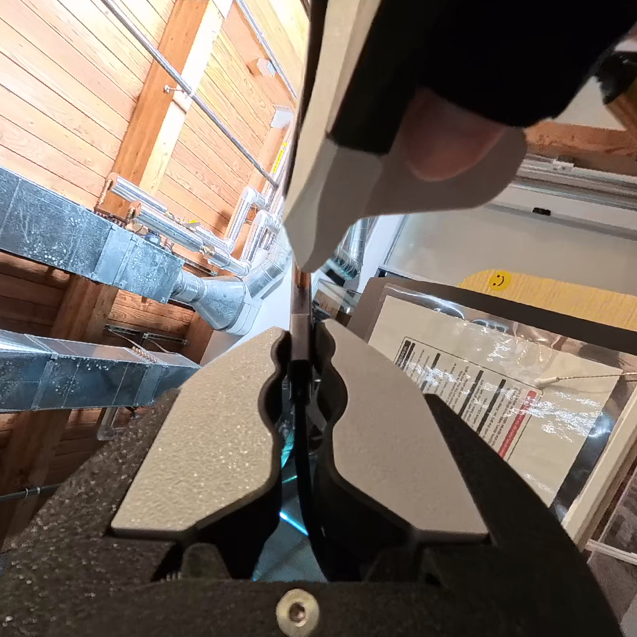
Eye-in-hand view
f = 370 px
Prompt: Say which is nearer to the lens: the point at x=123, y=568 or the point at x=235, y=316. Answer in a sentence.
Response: Of the point at x=123, y=568 and the point at x=235, y=316, the camera is closer to the point at x=123, y=568.

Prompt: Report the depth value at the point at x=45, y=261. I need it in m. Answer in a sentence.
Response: The depth of the point at x=45, y=261 is 1.69 meters.

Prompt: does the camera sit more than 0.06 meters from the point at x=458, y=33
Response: Yep.

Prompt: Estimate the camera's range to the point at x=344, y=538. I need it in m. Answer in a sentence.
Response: From the look of it, the point at x=344, y=538 is 0.07 meters from the camera.

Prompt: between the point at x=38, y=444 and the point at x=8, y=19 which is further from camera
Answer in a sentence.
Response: Of the point at x=38, y=444 and the point at x=8, y=19, the one with the larger depth is the point at x=38, y=444.

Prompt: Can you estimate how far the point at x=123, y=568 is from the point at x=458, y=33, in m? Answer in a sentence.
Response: The Euclidean distance from the point at x=458, y=33 to the point at x=123, y=568 measures 0.11 meters.

